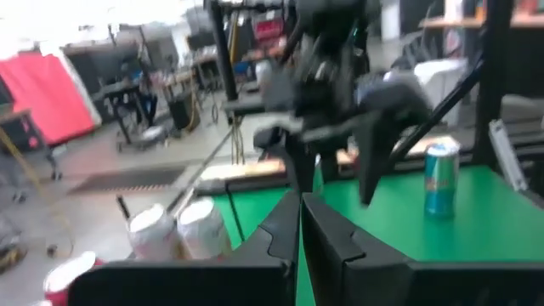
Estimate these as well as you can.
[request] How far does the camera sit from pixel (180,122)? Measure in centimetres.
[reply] 409.4 centimetres
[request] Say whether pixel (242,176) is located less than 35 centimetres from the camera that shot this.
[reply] no
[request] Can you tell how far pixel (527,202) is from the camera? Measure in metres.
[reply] 0.503 metres
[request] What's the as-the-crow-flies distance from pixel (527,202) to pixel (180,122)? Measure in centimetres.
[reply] 408.7 centimetres
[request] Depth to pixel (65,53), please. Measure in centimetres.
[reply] 440.2 centimetres
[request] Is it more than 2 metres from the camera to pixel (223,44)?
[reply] no
